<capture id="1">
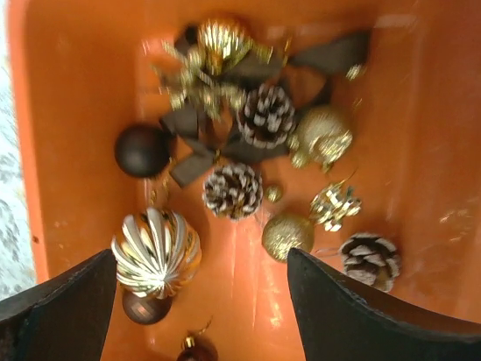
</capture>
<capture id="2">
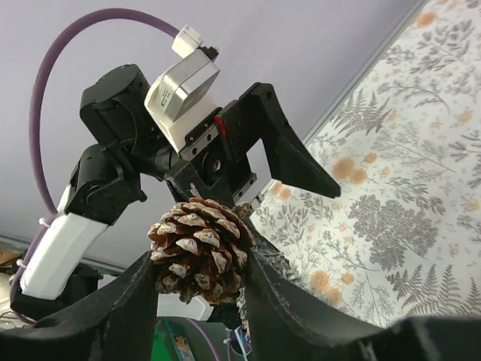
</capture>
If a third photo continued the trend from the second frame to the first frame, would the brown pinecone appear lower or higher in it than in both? higher
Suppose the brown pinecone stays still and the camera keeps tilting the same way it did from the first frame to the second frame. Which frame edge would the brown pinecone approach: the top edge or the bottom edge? the bottom edge
